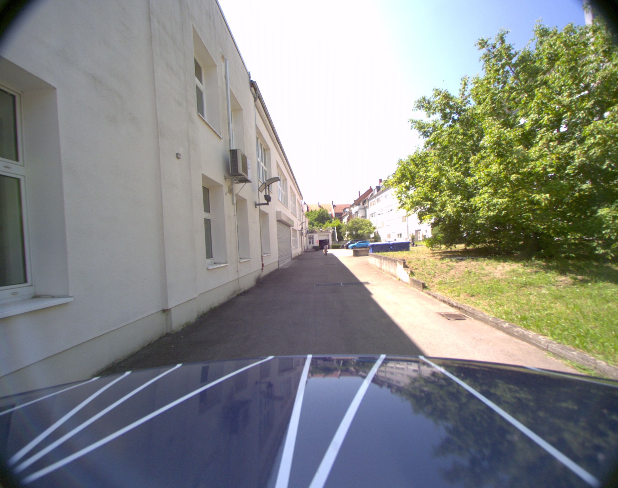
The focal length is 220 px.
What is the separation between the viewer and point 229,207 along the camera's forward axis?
6.72 m

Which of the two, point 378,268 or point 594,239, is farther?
point 378,268

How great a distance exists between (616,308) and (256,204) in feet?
33.6

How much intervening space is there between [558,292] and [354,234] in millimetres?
53954

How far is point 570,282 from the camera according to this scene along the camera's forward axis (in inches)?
212

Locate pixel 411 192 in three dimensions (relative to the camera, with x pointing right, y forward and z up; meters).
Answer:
(4.55, 9.78, 2.41)

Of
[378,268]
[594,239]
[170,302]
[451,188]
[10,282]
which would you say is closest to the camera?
[10,282]

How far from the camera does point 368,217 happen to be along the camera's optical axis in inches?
2428

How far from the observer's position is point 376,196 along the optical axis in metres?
54.6

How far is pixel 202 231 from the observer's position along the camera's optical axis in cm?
523

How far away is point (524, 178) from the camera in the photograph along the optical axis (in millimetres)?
5099

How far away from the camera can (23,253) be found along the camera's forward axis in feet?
7.48

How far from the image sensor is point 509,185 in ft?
18.5

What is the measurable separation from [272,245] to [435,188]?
9.16m

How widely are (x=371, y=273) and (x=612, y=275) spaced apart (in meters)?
7.96

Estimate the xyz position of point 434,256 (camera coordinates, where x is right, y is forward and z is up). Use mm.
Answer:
(7129, 12494, -565)

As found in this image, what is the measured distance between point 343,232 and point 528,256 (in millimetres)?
48898

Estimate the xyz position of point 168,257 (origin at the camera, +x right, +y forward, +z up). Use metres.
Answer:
(-2.50, 3.84, -0.20)

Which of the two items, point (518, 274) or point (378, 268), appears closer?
point (518, 274)

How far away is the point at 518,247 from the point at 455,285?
3290 millimetres

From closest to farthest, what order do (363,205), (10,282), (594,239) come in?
1. (10,282)
2. (594,239)
3. (363,205)

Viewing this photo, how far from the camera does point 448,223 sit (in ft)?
25.8

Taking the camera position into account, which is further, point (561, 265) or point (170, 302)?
point (561, 265)
